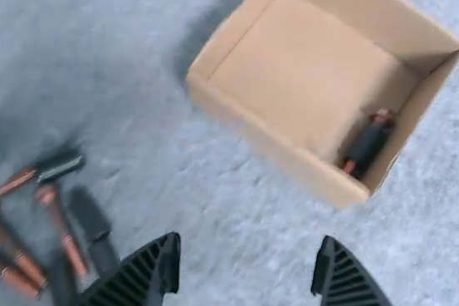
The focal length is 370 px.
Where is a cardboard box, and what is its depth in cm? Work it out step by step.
Position in the image: (266, 131)
Edges: (235, 10), (411, 132)
Size in pixels = √((411 - 235)² + (132 - 10)²) = 214 px
Physical size ≈ 15.5 cm
Depth = focal length · physical size / size in pixels = 370 · 15.5 / 214 = 26.8 cm
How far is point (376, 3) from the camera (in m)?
0.29
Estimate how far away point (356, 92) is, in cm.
31.7
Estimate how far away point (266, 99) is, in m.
0.31
